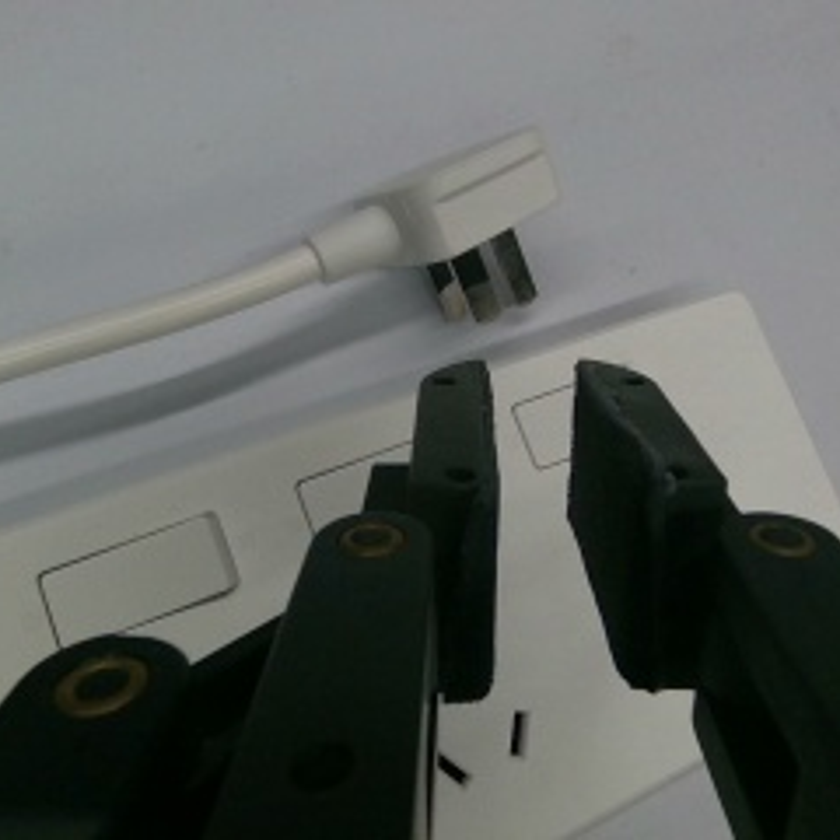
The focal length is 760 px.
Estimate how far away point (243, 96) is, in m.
0.177
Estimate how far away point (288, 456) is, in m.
0.138
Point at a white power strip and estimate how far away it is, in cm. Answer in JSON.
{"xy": [166, 561], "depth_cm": 12.8}
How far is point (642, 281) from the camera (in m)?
0.192
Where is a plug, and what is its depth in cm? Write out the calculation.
Pixel: (435, 222)
Edge pixels: (416, 169), (481, 320)
Apparent size = √((481 - 416)² + (320 - 169)²) = 164 px
Physical size ≈ 3.4 cm
Depth = focal length × physical size / apparent size = 760 × 3.4 / 164 = 15.8 cm
